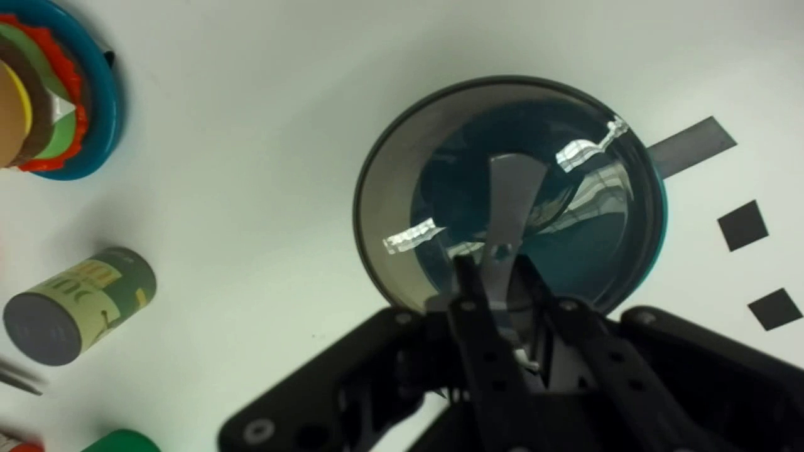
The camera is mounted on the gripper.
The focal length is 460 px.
Side to side, the width of the can at pixel (87,302) is about 4.2 centimeters.
The estimated depth of the small blue plate at pixel (108,129) from the camera is 24.7 centimeters.
The can at pixel (87,302) is at a depth of 24.3 centimeters.
